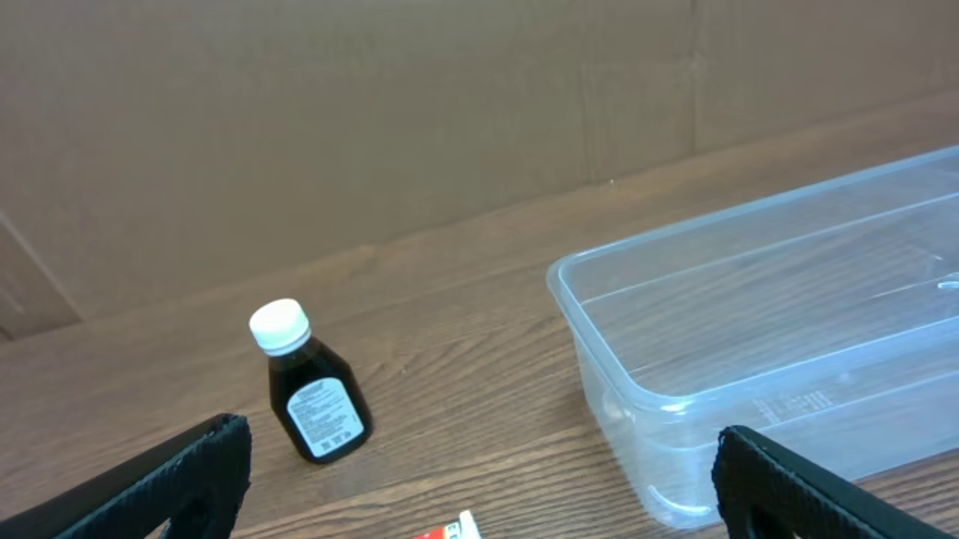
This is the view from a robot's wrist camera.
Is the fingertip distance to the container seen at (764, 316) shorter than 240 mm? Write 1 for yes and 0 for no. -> 0
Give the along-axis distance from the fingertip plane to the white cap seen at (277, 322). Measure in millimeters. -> 164 mm.
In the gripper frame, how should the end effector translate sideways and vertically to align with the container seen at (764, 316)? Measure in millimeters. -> 204 mm to the right; 111 mm down.
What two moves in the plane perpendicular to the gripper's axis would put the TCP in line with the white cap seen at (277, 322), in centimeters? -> 11.6 cm to the left; 7.6 cm down.
